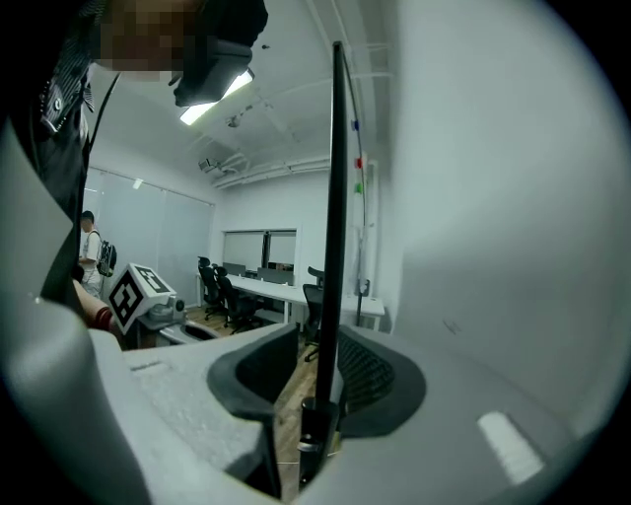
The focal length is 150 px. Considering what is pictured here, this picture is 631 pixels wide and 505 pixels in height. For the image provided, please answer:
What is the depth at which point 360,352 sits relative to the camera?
0.07m

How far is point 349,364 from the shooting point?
3.22 inches

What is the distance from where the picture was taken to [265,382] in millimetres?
67

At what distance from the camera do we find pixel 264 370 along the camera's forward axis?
0.07 meters

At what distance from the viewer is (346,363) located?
8.4cm

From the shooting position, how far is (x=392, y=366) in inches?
2.03

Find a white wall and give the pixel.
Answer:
(494, 248)

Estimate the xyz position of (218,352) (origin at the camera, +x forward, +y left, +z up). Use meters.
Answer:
(0.056, 0.048, -0.049)

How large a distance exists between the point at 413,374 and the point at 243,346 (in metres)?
0.08

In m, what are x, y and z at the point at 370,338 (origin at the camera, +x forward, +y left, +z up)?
(0.077, -0.030, -0.051)

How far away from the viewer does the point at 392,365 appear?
52mm

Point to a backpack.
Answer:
(107,258)

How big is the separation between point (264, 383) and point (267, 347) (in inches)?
0.91

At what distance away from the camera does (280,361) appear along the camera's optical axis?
8.0cm
